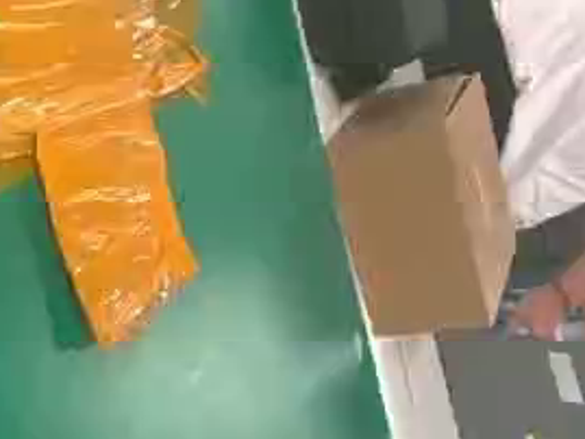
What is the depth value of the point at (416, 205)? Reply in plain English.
It's roughly 87.7 cm from the lens.
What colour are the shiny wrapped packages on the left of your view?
They are orange.
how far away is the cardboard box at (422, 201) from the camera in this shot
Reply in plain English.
The camera is 87.4 cm from the cardboard box at (422, 201).
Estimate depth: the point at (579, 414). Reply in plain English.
Depth: 103.9 cm.
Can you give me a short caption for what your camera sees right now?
A cardboard box sits beside a green surface holding shiny plastic-wrapped packages, with a person's hand nearby.
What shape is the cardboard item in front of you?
A rectangular box
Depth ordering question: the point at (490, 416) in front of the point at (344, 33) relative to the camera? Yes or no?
No.
